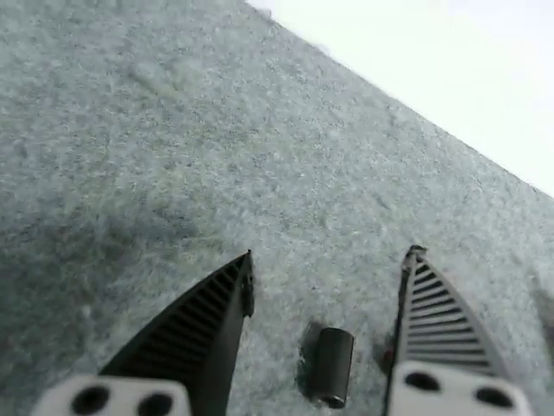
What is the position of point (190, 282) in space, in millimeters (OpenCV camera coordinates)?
(-42, 35, 192)

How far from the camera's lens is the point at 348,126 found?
1.125 feet

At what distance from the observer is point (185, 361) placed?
86 mm

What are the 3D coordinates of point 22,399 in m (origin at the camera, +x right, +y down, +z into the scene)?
(-0.090, 0.067, 0.137)

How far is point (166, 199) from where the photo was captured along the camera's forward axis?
0.212 meters

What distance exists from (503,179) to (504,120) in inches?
2.58

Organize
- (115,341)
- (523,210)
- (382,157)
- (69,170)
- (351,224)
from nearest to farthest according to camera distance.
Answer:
(115,341), (69,170), (351,224), (382,157), (523,210)

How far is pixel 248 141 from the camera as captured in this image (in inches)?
10.62

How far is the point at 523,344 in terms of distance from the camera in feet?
0.958

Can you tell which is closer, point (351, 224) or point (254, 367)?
point (254, 367)

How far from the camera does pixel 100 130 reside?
217 mm

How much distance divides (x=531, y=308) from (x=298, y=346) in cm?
23.7

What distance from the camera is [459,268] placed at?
0.306m

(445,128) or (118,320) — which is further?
(445,128)

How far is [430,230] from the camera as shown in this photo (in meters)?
0.315

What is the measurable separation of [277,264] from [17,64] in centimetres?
18.2

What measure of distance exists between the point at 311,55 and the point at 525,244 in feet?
0.918

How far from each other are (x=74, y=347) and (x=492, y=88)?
43.4cm

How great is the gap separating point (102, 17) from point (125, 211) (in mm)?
158

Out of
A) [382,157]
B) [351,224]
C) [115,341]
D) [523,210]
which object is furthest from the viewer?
[523,210]

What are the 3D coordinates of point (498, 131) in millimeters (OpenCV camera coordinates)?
(248, -88, 439)

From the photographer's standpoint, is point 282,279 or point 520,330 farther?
point 520,330

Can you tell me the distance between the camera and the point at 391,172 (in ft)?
1.105
